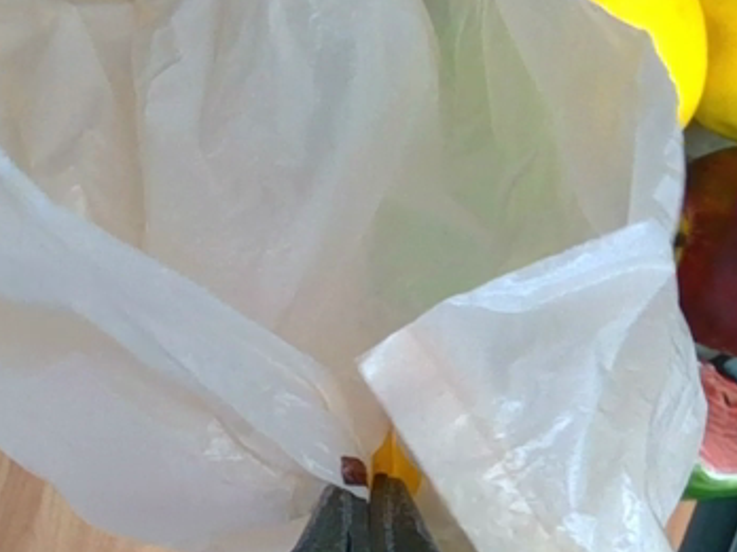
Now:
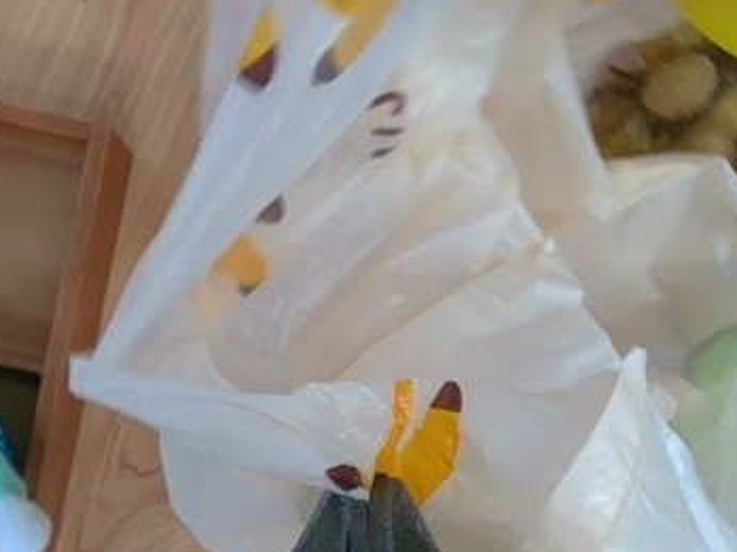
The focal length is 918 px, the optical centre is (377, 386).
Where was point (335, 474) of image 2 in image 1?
moved
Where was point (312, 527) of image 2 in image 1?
on the gripper
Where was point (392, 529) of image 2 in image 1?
on the gripper
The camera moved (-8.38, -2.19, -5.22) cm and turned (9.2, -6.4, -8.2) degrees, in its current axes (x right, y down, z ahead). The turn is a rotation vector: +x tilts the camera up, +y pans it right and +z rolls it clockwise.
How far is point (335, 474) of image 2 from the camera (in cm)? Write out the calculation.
In image 1: it moved, so can't triangulate
Depth ~ 15.0 cm
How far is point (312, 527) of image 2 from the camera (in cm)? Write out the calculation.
In image 1: it moves with the camera, so can't triangulate
Depth ~ 12.1 cm
